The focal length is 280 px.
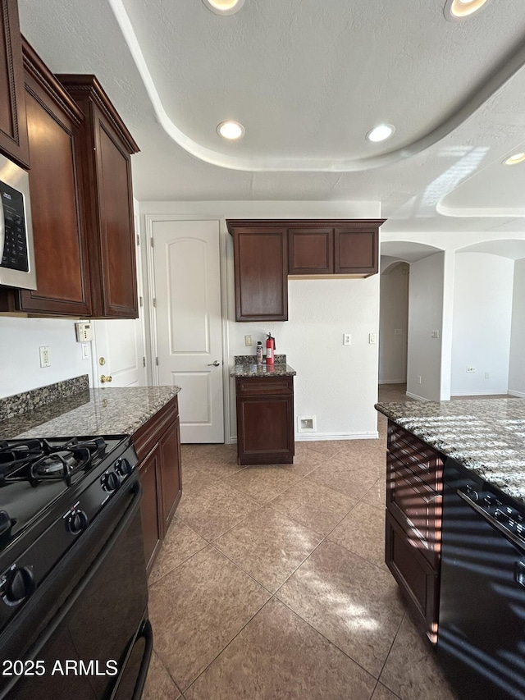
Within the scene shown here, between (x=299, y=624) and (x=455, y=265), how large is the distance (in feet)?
17.7

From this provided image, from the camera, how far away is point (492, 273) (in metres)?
4.79

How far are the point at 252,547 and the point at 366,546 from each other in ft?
2.23

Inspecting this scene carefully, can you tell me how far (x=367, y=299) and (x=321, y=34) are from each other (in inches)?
84.4

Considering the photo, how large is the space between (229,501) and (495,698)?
1622mm

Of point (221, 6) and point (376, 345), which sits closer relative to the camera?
point (221, 6)

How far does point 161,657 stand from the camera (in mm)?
1118

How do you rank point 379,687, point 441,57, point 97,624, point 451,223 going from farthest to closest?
1. point 451,223
2. point 441,57
3. point 379,687
4. point 97,624

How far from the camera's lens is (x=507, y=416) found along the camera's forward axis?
1.18 metres

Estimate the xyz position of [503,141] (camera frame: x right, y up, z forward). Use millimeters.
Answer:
(1728, 1496, 1991)

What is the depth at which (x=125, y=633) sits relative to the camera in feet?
2.96

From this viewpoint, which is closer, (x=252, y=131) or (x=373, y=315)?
(x=252, y=131)

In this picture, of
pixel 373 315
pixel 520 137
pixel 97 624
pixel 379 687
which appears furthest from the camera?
pixel 373 315

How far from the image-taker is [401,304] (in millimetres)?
5883

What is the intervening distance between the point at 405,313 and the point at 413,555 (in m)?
5.58

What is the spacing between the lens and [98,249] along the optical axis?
4.66ft

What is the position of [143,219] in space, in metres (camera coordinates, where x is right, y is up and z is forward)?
(-1.23, 1.34, 2.85)

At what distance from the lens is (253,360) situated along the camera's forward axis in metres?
3.01

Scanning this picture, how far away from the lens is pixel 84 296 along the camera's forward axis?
139 cm

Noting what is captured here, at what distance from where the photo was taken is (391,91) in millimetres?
1635

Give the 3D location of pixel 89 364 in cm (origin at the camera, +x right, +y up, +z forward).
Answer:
(-123, -11, 198)

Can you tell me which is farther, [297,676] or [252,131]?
[252,131]

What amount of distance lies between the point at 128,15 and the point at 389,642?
2907mm
